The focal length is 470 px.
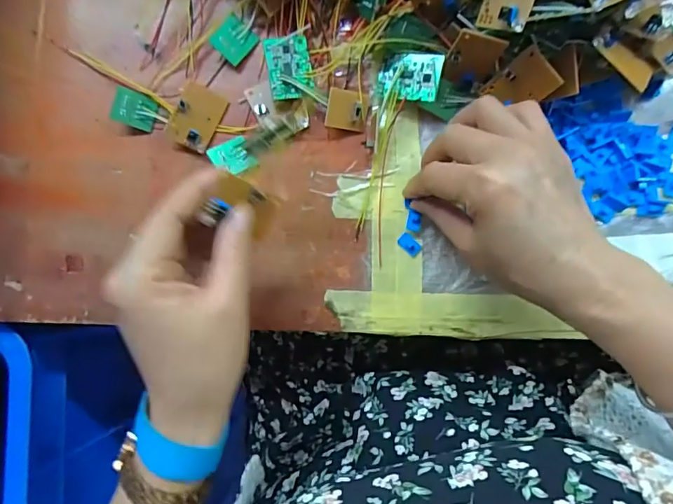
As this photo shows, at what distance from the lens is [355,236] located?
1.083 ft

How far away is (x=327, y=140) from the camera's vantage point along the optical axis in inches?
13.38

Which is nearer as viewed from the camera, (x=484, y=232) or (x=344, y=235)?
(x=484, y=232)

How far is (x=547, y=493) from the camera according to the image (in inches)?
6.90

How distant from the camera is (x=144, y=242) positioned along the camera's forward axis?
0.741ft

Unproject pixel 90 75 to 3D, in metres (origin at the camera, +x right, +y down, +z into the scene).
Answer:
(-0.189, -0.135, 0.362)

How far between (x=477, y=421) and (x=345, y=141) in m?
0.207

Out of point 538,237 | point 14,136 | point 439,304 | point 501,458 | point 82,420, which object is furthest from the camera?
point 82,420

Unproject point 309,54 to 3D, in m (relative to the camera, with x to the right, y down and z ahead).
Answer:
(-0.019, -0.142, 0.339)

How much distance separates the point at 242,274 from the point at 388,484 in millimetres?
121

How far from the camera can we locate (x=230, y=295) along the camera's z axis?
238 millimetres

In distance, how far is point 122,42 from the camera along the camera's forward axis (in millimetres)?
362

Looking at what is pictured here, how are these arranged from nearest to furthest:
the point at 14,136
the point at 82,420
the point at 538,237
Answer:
the point at 538,237
the point at 14,136
the point at 82,420

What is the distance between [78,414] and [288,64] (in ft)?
1.137

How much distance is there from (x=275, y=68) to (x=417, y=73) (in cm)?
9.8

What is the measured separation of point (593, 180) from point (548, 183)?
0.094 m

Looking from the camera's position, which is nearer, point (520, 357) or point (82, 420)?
point (520, 357)

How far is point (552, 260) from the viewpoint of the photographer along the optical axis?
0.789 ft

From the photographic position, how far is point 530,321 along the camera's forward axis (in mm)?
314

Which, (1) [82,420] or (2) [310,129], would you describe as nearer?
(2) [310,129]

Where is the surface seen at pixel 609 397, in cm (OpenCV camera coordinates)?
(18.3, 9.8, 31.7)

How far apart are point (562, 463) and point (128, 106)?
34.5 centimetres

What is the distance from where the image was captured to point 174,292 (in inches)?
9.06
